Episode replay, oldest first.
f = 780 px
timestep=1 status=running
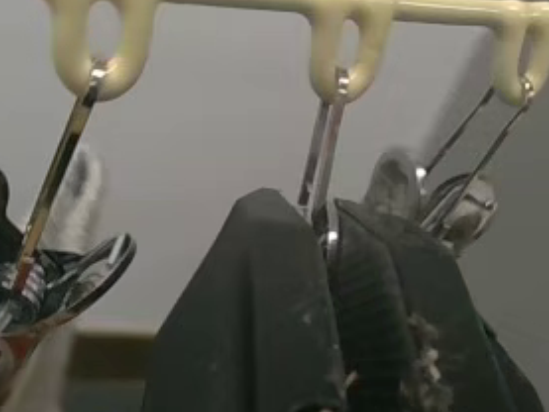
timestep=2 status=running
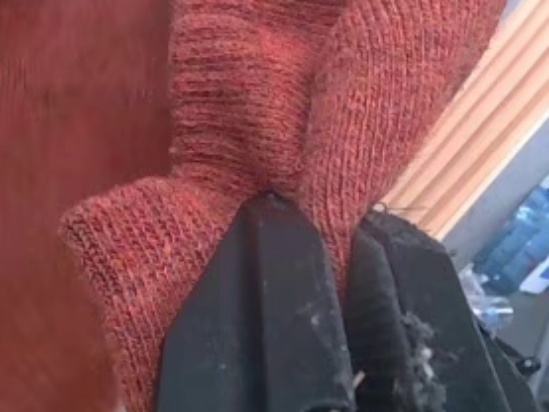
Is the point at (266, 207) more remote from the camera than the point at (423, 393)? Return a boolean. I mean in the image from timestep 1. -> true
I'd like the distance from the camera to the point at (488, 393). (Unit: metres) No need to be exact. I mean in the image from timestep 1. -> around 0.07 metres
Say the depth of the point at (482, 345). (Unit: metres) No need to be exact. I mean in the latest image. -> around 0.07 metres
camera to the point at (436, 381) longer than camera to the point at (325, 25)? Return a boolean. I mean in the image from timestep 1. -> false
